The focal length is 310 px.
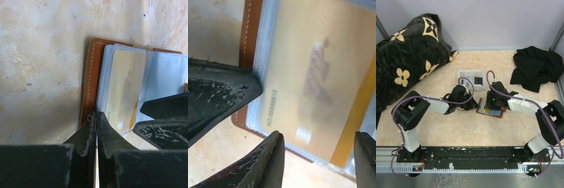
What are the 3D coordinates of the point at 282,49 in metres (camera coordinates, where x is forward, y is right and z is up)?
(0.152, 0.001, 0.022)

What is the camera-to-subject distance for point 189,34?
193 mm

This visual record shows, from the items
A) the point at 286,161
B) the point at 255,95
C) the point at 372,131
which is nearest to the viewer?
the point at 372,131

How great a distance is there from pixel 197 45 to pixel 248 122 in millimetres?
55

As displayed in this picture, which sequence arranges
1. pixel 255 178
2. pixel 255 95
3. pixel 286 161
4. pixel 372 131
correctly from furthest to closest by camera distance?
1. pixel 286 161
2. pixel 255 95
3. pixel 372 131
4. pixel 255 178

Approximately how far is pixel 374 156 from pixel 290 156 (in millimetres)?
97

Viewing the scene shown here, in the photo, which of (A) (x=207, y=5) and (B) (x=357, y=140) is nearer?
(B) (x=357, y=140)

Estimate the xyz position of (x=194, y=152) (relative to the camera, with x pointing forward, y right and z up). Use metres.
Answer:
(0.238, -0.062, -0.042)

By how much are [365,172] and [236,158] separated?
13.1 cm

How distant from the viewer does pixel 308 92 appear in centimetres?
15.5

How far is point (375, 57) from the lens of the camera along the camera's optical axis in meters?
0.128

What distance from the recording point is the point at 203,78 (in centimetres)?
15.5

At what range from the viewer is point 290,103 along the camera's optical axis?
0.164m

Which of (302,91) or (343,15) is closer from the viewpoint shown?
(343,15)

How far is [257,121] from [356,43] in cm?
7.9

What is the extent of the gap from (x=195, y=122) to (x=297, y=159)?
0.215ft

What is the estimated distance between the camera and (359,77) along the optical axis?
5.37 inches

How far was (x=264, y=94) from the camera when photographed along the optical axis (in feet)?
0.561

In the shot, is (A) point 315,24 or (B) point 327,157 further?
(B) point 327,157

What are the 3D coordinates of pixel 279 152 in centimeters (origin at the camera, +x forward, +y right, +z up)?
(13.2, -0.1, -2.4)

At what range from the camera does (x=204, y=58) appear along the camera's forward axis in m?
0.195

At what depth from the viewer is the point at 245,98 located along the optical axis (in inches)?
6.61

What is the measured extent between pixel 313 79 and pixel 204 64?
5.5cm
